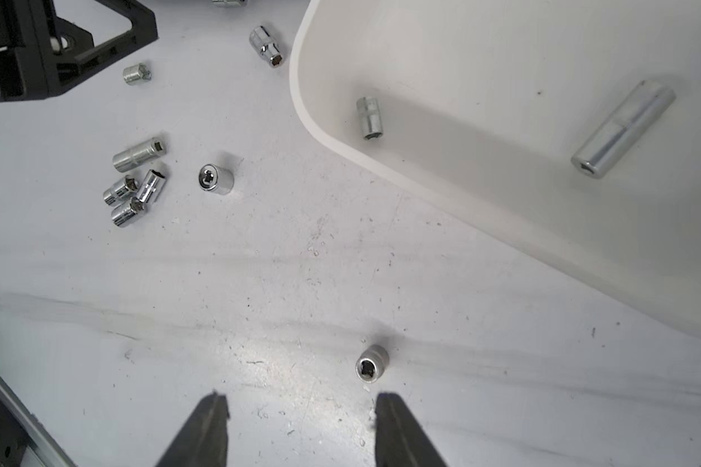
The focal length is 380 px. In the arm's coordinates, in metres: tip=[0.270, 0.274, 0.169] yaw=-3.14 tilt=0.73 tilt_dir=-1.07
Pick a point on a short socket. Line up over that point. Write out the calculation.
Short socket: at (136, 74)
Where the gripper would land: (401, 329)
Offset right in the picture ≈ -0.229 m
Offset up in the picture ≈ 0.195 m
Picture right, in the arm's axes = (cos(yaw), sin(yaw)) = (cos(-3.14), sin(-3.14)) = (-1.000, -0.002)
Picture up, in the arm's axes = (-sin(yaw), cos(yaw)) = (0.002, -1.000)
Move = offset right × picture right + offset up × picture up = -0.229 × (-1.000, -0.002) + 0.195 × (0.002, -1.000) = (0.229, -0.195) m
New position = tip + move = (0.270, 0.274) + (0.229, -0.195) = (0.499, 0.079) m
Distance to move = √(0.229² + (-0.195)²) = 0.301 m
Already lined up (within 0.02 m)? 0.301 ≥ 0.02, so no
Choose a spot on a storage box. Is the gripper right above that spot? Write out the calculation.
Storage box: at (304, 57)
Where the gripper would land: (401, 329)
Offset right in the picture ≈ -0.039 m
Offset up in the picture ≈ 0.144 m
Picture right, in the arm's axes = (cos(yaw), sin(yaw)) = (cos(-3.14), sin(-3.14)) = (-1.000, -0.002)
Picture up, in the arm's axes = (-sin(yaw), cos(yaw)) = (0.002, -1.000)
Move = offset right × picture right + offset up × picture up = -0.039 × (-1.000, -0.002) + 0.144 × (0.002, -1.000) = (0.039, -0.144) m
New position = tip + move = (0.270, 0.274) + (0.039, -0.144) = (0.309, 0.130) m
Distance to move = √(0.039² + (-0.144)²) = 0.149 m
Lined up (within 0.02 m)? 0.149 ≥ 0.02, so no
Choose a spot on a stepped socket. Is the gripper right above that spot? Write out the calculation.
Stepped socket: at (265, 44)
Where the gripper would land: (401, 329)
Offset right in the picture ≈ -0.092 m
Offset up in the picture ≈ 0.189 m
Picture right, in the arm's axes = (cos(yaw), sin(yaw)) = (cos(-3.14), sin(-3.14)) = (-1.000, -0.002)
Picture up, in the arm's axes = (-sin(yaw), cos(yaw)) = (0.002, -1.000)
Move = offset right × picture right + offset up × picture up = -0.092 × (-1.000, -0.002) + 0.189 × (0.002, -1.000) = (0.092, -0.189) m
New position = tip + move = (0.270, 0.274) + (0.092, -0.189) = (0.362, 0.085) m
Distance to move = √(0.092² + (-0.189)²) = 0.210 m
Lined up (within 0.02 m)? 0.210 ≥ 0.02, so no
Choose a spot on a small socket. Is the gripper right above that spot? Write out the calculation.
Small socket: at (369, 117)
Where the gripper would land: (401, 329)
Offset right in the picture ≈ -0.014 m
Offset up in the picture ≈ 0.125 m
Picture right, in the arm's axes = (cos(yaw), sin(yaw)) = (cos(-3.14), sin(-3.14)) = (-1.000, -0.002)
Picture up, in the arm's axes = (-sin(yaw), cos(yaw)) = (0.002, -1.000)
Move = offset right × picture right + offset up × picture up = -0.014 × (-1.000, -0.002) + 0.125 × (0.002, -1.000) = (0.014, -0.125) m
New position = tip + move = (0.270, 0.274) + (0.014, -0.125) = (0.284, 0.149) m
Distance to move = √(0.014² + (-0.125)²) = 0.126 m
Lined up (within 0.02 m)? 0.126 ≥ 0.02, so no
